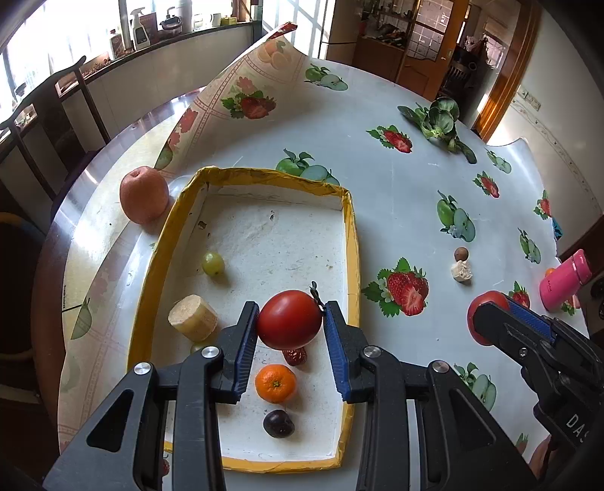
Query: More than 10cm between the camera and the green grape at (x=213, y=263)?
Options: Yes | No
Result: Yes
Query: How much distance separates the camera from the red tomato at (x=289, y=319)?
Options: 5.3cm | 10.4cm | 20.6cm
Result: 10.4cm
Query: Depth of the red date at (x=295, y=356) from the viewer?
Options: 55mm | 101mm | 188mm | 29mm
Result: 188mm
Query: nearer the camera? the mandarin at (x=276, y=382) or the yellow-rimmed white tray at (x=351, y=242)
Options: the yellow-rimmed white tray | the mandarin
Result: the mandarin
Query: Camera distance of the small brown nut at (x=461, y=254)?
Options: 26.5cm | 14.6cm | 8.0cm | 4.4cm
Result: 26.5cm
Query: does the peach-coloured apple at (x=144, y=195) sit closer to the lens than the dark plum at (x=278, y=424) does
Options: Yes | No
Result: No
